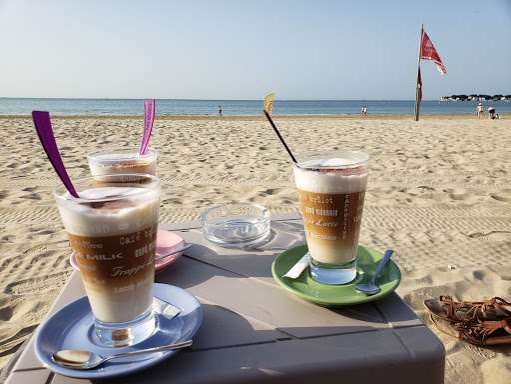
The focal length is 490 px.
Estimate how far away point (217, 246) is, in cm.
68.2
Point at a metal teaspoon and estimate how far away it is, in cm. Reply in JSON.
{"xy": [97, 359], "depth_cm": 41.0}
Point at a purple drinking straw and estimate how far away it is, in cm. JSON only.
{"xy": [51, 147], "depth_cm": 38.0}
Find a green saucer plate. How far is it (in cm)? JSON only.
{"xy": [336, 290], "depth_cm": 52.3}
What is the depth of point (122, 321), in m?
0.45
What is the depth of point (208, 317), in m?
0.50
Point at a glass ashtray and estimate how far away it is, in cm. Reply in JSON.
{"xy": [236, 224], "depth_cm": 76.4}
